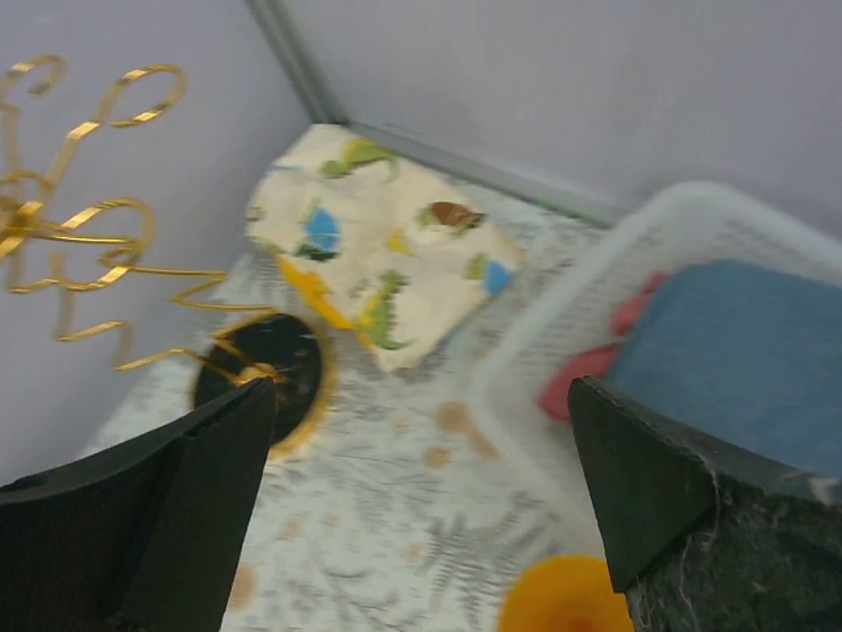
If the frame stays fixed, which way must the picture move to put the white basket at (697, 223) in the centre, left or right?

left

One statement says the white basket at (697, 223) is right of the image centre; another says it is left. Which should be accepted, the first or the second?

the first

